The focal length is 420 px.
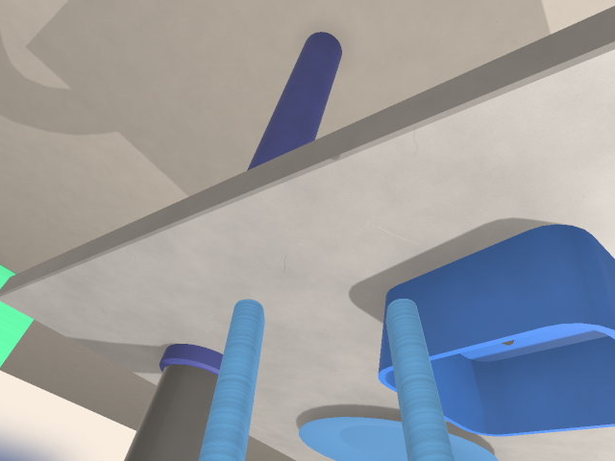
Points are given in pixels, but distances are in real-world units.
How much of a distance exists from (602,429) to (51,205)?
184.1 centimetres

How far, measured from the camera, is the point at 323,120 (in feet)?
3.669

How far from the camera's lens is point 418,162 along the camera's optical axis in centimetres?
21.4

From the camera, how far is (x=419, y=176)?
220mm

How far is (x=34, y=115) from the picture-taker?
133.0 centimetres

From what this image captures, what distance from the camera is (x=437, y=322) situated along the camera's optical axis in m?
0.248

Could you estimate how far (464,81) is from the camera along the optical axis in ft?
0.650

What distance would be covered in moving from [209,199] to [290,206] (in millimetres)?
65

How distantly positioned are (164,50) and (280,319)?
36.62 inches

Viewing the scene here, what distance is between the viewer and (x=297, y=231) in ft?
0.906

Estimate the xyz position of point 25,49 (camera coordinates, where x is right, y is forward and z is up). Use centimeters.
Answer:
(-75.5, 115.0, 48.5)

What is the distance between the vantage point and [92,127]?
1.315 meters

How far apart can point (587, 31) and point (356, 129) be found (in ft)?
0.362

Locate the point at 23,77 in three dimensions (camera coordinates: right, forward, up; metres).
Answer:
(-0.809, 1.224, 0.437)
